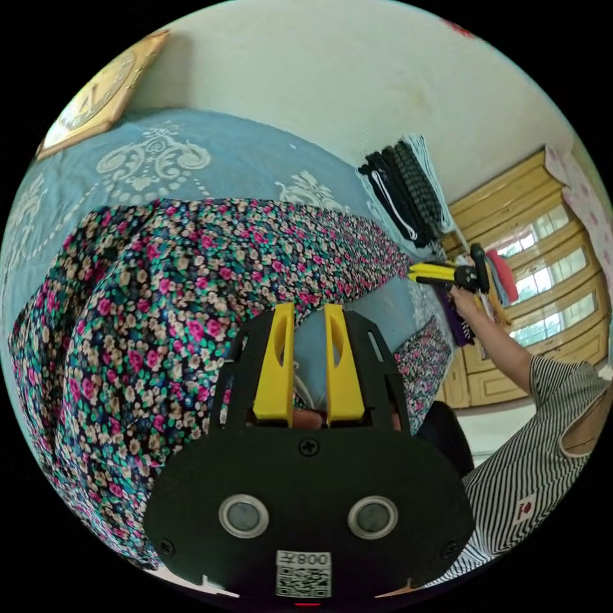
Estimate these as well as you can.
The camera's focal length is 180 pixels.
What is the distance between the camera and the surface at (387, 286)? ~44.4 centimeters
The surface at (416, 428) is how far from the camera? ~33.3 centimeters
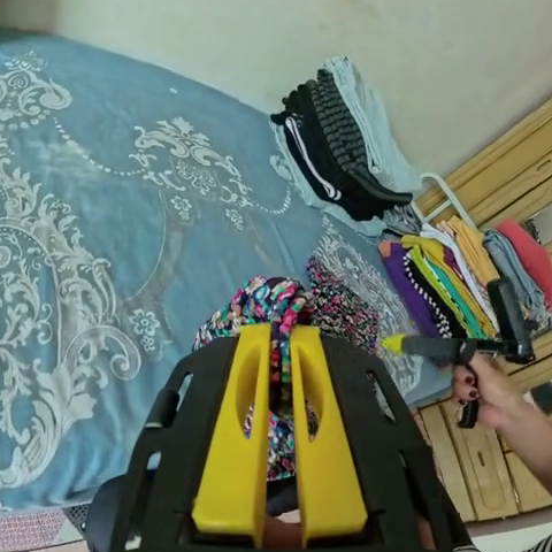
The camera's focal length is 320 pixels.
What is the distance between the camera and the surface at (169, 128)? ~70.7 centimeters
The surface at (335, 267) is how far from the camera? ~80.1 centimeters
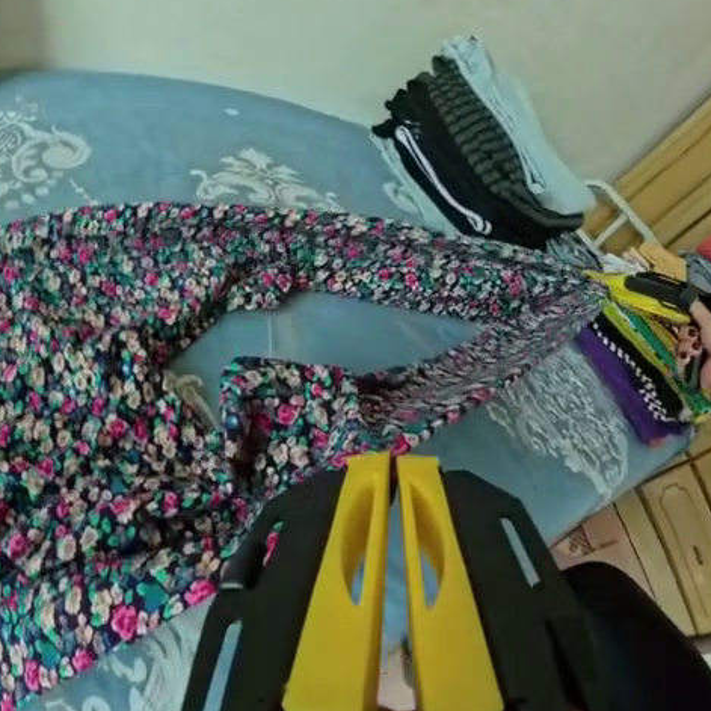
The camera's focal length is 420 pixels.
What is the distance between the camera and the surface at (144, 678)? ~20.7 centimeters
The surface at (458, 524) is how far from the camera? ~8.9 centimeters
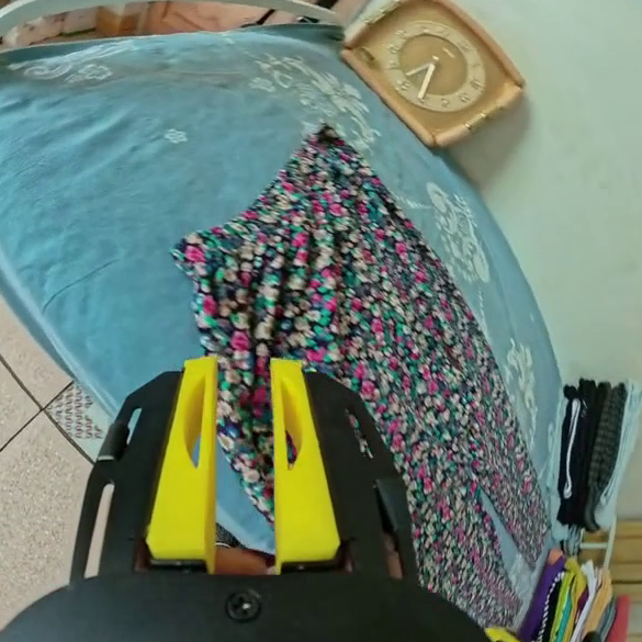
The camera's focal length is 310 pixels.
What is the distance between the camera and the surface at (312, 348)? ~30.0 centimeters
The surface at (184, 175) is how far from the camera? ~28.0 centimeters
